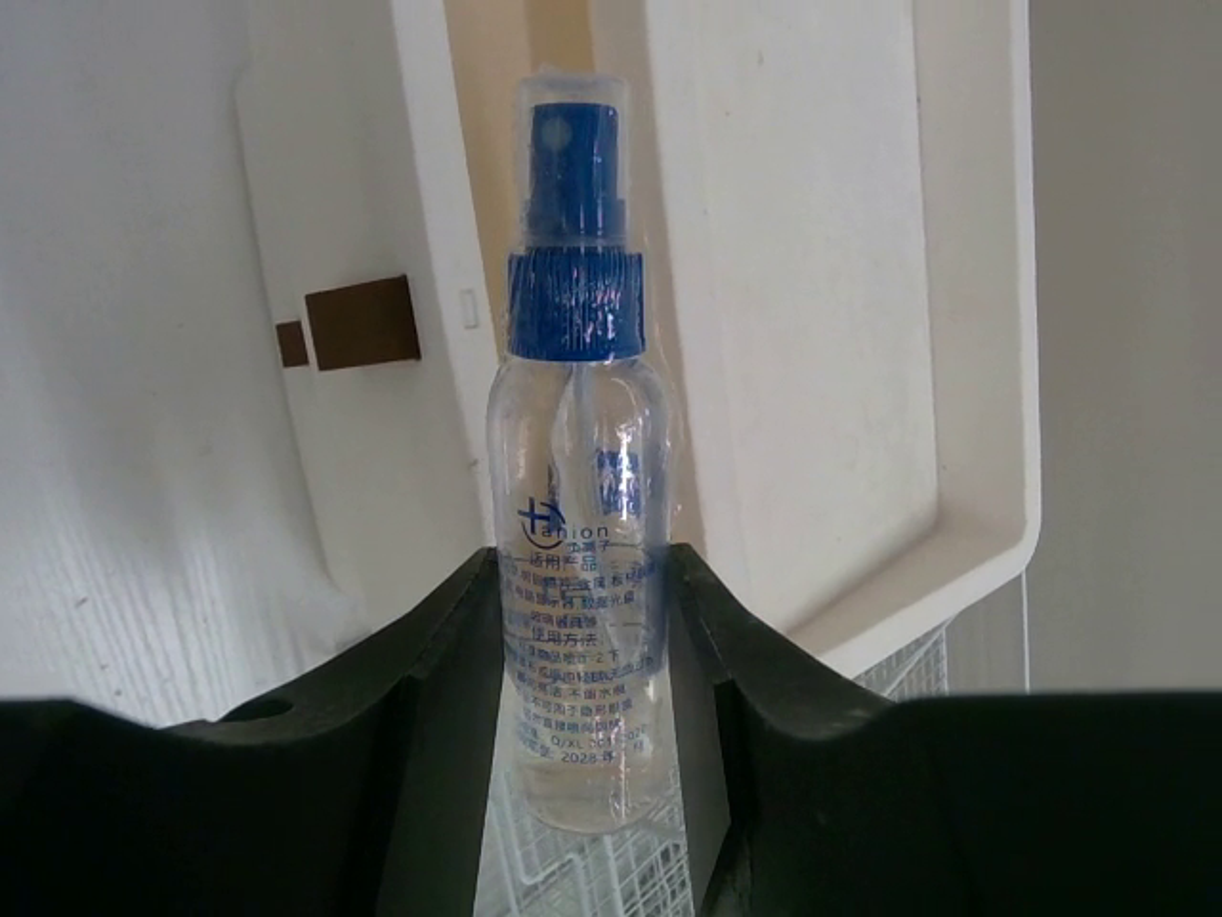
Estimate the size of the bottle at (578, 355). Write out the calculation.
Physical size ≈ 12.8 cm
Endpoints: (577, 77), (581, 829)
Apparent size = √((581 − 577)² + (829 − 77)²) = 752 px
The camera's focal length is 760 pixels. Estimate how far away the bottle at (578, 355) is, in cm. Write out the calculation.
Distance = focal length × physical size / apparent size = 760 × 12.8 / 752 = 12.9 cm
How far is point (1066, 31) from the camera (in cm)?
39.4
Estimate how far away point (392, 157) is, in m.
0.166
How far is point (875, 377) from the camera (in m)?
0.289
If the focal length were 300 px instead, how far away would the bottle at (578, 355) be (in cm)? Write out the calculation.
Distance = focal length × physical size / apparent size = 300 × 12.8 / 752 = 5.1 cm
